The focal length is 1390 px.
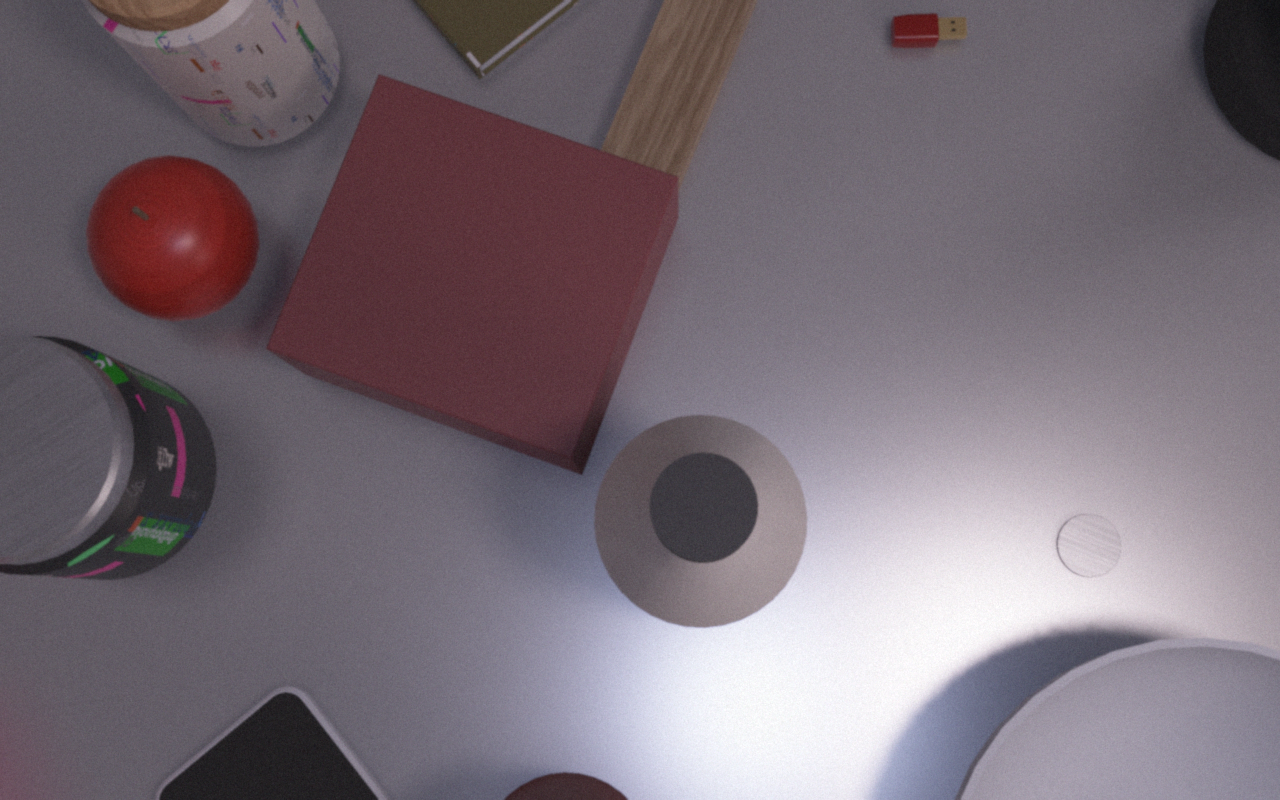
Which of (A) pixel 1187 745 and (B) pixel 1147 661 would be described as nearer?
(B) pixel 1147 661

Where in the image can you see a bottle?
[700,521]

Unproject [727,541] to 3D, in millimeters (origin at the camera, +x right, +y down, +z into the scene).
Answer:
(24, 39, 381)

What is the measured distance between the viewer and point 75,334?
0.58 m

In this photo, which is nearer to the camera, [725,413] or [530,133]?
[530,133]

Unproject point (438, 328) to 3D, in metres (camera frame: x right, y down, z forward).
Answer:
(-0.075, -0.027, 0.520)

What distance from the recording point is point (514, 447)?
553mm

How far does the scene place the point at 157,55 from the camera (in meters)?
0.49

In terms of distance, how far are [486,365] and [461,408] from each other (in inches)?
0.73

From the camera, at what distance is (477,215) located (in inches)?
20.73

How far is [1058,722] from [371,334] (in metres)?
0.30

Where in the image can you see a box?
(478,273)

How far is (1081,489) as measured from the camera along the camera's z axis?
1.842 feet

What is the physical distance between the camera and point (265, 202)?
59.0 centimetres

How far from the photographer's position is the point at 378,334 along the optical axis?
1.708 ft

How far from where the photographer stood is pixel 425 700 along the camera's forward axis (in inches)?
21.88

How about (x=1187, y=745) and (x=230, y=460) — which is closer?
(x=1187, y=745)

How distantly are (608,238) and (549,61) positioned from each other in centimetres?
11.4

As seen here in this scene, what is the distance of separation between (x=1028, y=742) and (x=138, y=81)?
17.97 inches
